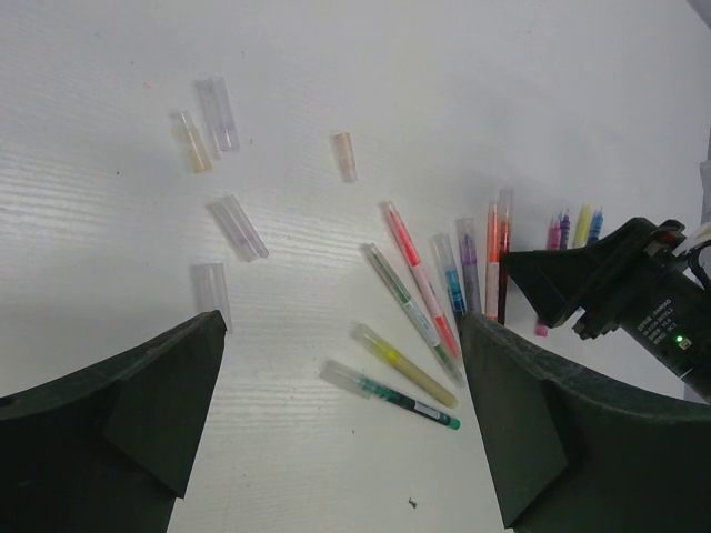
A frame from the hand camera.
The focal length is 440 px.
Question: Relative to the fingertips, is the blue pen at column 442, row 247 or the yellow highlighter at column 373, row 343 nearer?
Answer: yellow highlighter

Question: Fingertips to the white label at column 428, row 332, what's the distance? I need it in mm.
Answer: 202

